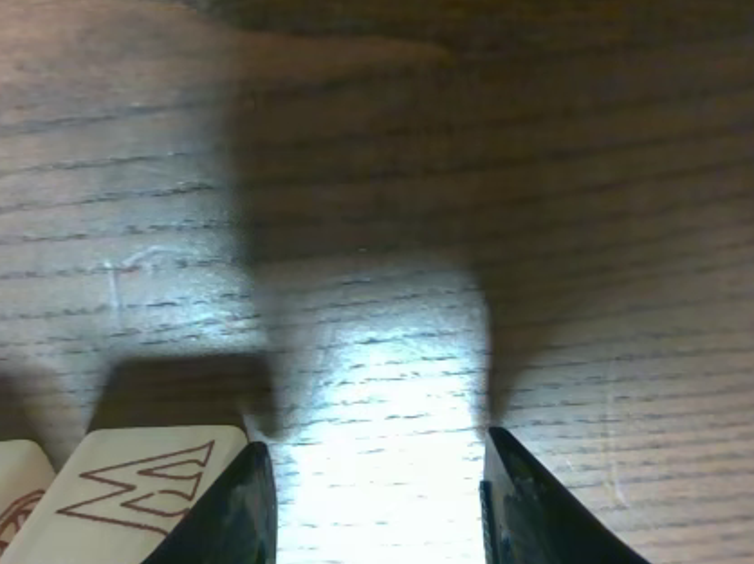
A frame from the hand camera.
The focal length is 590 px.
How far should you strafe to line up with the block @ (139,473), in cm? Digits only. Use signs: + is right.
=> -3.6
